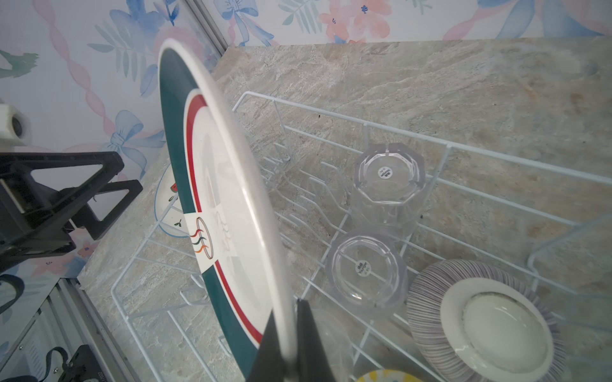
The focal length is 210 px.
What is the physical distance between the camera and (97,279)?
1.555 ft

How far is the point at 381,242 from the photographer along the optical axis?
19.0 centimetres

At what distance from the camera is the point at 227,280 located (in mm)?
175

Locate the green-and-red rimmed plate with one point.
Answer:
(225, 185)

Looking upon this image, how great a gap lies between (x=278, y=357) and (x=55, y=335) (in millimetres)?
669

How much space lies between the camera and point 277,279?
66 mm

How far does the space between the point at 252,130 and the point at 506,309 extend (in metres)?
0.45

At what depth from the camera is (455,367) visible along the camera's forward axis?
18.0cm

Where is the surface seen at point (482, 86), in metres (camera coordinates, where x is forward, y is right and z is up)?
(0.324, 0.291, 0.149)

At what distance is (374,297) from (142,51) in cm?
69.2

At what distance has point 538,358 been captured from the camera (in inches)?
5.98

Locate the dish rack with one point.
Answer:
(364,125)

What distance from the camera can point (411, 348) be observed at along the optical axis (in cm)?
23.8

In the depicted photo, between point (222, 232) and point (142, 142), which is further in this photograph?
point (142, 142)

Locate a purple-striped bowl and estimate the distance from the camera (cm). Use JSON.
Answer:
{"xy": [427, 317], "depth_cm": 19.7}

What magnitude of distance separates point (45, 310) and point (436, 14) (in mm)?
984

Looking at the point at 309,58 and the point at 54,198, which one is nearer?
the point at 54,198

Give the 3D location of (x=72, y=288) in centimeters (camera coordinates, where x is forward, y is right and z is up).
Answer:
(50.1, -50.7, -21.5)

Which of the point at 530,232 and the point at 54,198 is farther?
the point at 530,232

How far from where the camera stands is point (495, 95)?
312mm
